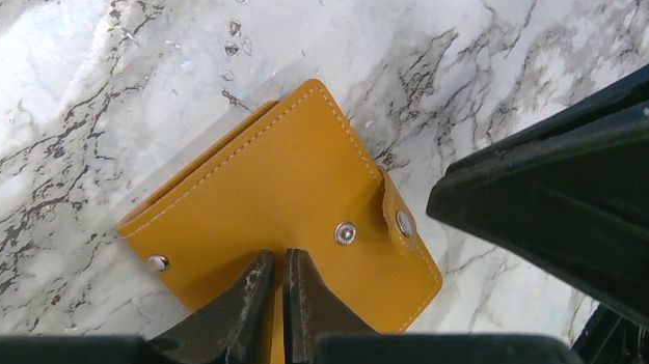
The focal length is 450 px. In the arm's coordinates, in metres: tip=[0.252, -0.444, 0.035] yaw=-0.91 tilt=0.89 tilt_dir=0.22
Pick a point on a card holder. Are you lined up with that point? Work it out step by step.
Card holder: pixel (275, 218)
Where the gripper would land if lowered straight down: (258, 248)
Error right in the picture ≈ -0.001 m
Error up in the picture ≈ 0.013 m
Picture right, in the arm's axes = (cos(yaw), sin(yaw)) = (cos(-0.91), sin(-0.91)) = (0.614, -0.790)
Picture up, in the arm's axes = (-sin(yaw), cos(yaw)) = (0.790, 0.614)
Move = error right × picture right + error up × picture up = -0.001 × (0.614, -0.790) + 0.013 × (0.790, 0.614) = (0.010, 0.009) m
New position = tip + move = (0.252, -0.444) + (0.010, 0.009) = (0.262, -0.435) m
Distance to move = √(0.010² + 0.009²) = 0.013 m
Lined up (within 0.02 m)? 0.013 < 0.02, so yes
